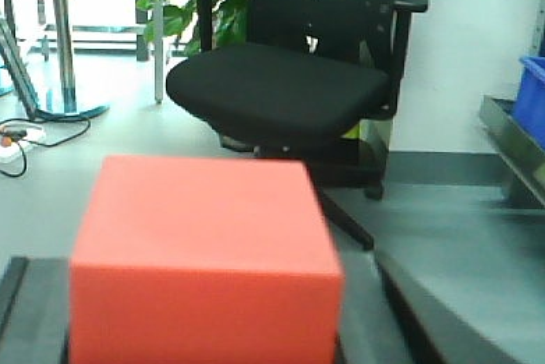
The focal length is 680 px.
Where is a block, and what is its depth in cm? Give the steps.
Location: (206, 281)
Opposite edges: (71, 313), (338, 313)
Size in the image = 338 - 71 = 267 px
Real size: about 3.0 cm
Distance from the camera = focal length * real size / size in the image = 680 * 3.0 / 267 = 7.6 cm
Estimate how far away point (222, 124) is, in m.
1.587
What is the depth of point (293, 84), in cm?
167.8
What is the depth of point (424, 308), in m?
0.087
